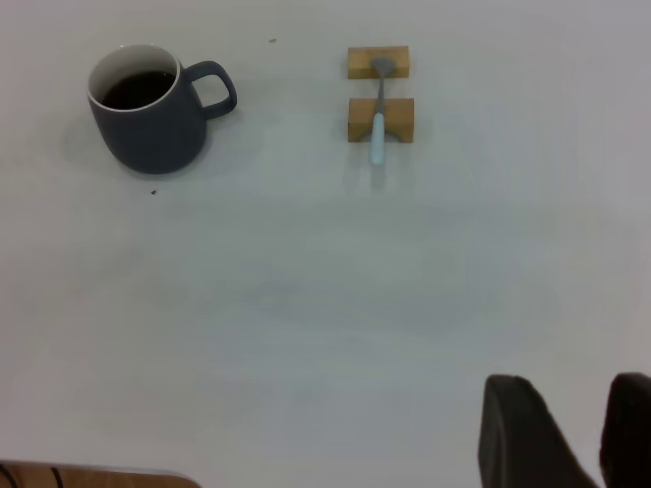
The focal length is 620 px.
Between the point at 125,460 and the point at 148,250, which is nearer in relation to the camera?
the point at 125,460

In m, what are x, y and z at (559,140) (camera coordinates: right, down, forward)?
(0.221, -0.101, 0.576)

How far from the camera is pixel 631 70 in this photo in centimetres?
61.3

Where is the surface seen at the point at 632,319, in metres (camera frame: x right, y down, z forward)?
(0.243, 0.055, 0.489)

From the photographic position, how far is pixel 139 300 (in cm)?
51.6

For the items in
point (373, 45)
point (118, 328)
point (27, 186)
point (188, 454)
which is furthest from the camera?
point (373, 45)

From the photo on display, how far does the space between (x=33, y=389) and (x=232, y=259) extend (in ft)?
0.603

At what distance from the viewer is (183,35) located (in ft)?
2.185

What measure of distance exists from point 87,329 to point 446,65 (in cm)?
42.1

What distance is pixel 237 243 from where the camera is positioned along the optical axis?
538 mm

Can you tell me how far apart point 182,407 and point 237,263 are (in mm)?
126

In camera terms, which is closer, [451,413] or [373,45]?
[451,413]

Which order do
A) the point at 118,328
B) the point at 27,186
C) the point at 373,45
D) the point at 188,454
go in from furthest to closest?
1. the point at 373,45
2. the point at 27,186
3. the point at 118,328
4. the point at 188,454

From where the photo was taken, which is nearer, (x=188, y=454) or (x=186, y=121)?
(x=188, y=454)

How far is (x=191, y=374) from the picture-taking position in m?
0.484

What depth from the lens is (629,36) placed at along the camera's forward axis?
63.6 centimetres

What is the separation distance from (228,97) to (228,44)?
9.6 centimetres

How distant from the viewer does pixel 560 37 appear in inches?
25.17

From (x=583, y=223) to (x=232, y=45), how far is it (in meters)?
0.392

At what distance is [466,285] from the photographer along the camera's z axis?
20.05 inches

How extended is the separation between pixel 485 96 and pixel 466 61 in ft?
0.161

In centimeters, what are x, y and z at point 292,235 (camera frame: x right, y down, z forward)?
(-2.5, -1.3, 54.0)

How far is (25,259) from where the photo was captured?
0.540 metres
